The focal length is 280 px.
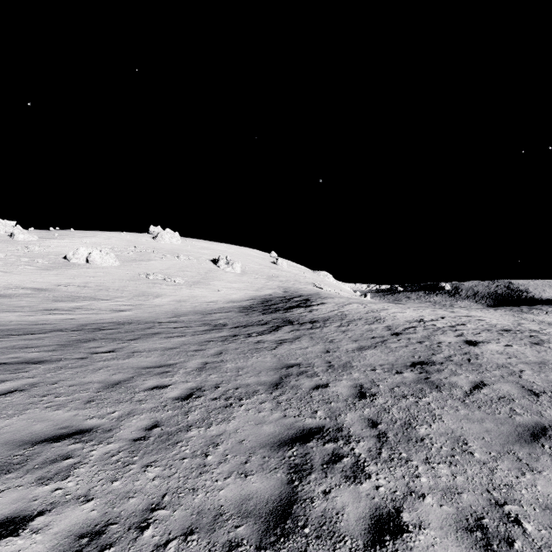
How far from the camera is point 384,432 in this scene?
16.3 feet

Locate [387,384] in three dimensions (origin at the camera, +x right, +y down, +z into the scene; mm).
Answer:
(2932, 2859, 7304)

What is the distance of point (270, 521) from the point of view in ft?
10.2

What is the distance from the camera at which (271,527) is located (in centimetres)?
304

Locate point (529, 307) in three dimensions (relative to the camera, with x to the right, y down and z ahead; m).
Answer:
(62.73, 7.94, 68.92)

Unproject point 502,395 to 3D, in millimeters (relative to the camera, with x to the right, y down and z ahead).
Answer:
(5287, 2812, 6493)

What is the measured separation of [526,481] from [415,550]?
2.20m

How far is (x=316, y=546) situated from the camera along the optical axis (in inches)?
111

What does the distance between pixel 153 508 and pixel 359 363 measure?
727 centimetres

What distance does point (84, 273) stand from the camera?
38.9m

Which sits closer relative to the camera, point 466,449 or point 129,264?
point 466,449

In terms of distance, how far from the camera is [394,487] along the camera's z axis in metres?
3.62

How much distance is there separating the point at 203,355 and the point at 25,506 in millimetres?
7057

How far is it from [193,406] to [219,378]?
5.96 ft

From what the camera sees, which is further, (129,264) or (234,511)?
(129,264)

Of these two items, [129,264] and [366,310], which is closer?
[366,310]

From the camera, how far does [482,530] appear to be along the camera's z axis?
2987 millimetres

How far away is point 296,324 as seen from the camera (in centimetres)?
1718

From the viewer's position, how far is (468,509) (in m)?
3.27

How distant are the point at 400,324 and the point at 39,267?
45621 mm

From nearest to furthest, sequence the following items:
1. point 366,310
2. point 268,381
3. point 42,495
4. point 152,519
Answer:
point 152,519 → point 42,495 → point 268,381 → point 366,310

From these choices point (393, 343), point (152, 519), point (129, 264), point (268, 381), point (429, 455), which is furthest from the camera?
point (129, 264)

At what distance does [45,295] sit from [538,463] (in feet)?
116
